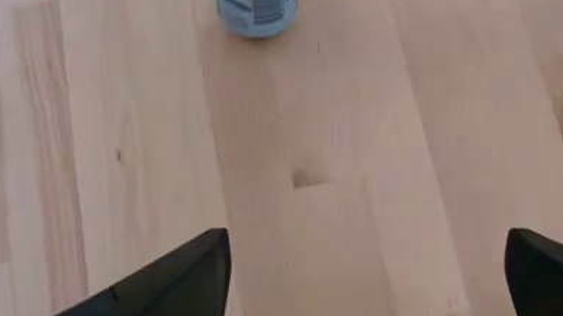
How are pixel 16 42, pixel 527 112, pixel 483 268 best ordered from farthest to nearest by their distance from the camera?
pixel 16 42 > pixel 527 112 > pixel 483 268

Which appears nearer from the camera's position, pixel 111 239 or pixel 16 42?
pixel 111 239

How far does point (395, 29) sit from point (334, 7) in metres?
0.05

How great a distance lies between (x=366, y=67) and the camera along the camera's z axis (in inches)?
13.01

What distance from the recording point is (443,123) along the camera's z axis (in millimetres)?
316

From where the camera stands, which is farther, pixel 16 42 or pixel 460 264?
pixel 16 42

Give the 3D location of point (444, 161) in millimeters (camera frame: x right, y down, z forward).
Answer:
(111, 2, 310)

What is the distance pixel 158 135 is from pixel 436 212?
194 mm

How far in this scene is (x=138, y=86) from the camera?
13.42 inches

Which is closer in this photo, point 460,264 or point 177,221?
point 460,264

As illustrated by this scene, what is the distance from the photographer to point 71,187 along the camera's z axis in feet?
1.07

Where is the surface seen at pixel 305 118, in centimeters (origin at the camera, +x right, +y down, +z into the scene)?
(1.7, -2.7, 32.5)

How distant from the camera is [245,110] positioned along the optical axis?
330mm

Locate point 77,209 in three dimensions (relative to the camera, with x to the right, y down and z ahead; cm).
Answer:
(-13.3, 3.4, 32.4)

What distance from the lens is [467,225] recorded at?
299 mm

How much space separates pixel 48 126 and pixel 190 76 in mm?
102

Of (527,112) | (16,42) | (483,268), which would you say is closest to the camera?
(483,268)

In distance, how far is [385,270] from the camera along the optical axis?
0.30m

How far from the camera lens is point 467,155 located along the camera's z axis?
31.0 cm

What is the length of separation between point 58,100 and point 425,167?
0.26 metres

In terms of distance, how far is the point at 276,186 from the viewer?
1.035 feet

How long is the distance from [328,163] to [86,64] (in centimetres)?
18.4

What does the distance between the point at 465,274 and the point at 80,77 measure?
29.4 cm
